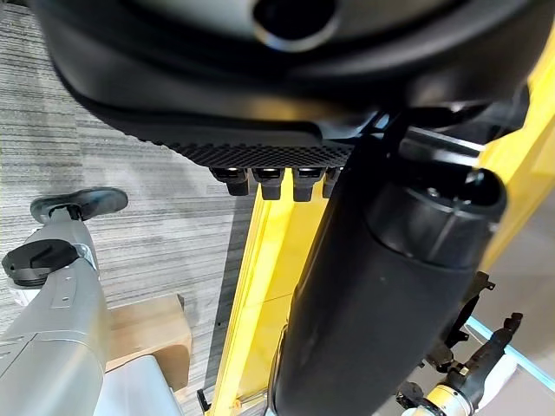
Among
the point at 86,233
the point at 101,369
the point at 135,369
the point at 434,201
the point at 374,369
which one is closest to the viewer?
the point at 434,201

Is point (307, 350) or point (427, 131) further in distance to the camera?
point (307, 350)

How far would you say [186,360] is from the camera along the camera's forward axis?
82.7 centimetres

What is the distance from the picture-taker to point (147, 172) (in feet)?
2.145

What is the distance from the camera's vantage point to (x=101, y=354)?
0.286m

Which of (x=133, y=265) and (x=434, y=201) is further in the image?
(x=133, y=265)

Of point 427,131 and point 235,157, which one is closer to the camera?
point 427,131

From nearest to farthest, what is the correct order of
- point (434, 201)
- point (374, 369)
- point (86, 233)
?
point (434, 201), point (374, 369), point (86, 233)

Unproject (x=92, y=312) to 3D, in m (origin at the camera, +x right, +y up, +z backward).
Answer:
(-0.225, -0.107, -0.299)

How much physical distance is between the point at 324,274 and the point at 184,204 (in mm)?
761

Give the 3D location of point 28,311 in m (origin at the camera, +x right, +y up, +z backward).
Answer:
(-0.287, -0.102, -0.283)

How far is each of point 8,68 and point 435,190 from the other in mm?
696

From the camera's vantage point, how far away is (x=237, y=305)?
0.856 m

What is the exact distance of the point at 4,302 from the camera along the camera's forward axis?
0.642 m

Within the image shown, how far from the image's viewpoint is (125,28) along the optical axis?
4.1 cm

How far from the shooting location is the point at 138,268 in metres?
0.788

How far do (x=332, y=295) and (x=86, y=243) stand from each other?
0.483 metres

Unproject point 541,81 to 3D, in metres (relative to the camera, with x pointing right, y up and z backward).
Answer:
(0.235, 0.128, -0.243)

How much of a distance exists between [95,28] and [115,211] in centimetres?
71.8

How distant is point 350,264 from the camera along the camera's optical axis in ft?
0.202

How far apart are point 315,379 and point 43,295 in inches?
14.66

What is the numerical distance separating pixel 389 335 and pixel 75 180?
730mm

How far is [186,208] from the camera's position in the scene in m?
0.768
